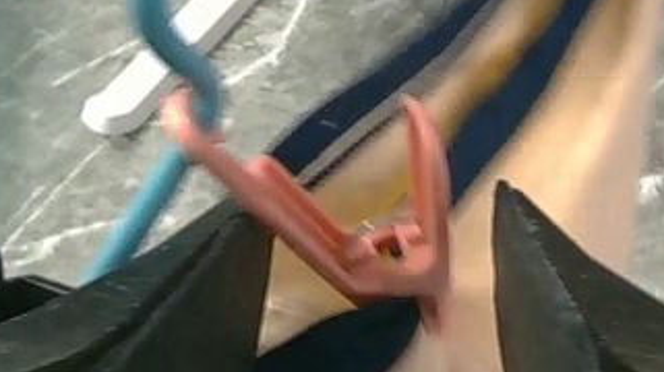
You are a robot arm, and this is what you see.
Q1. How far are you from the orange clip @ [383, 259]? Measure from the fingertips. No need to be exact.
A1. Approximately 0.01 m.

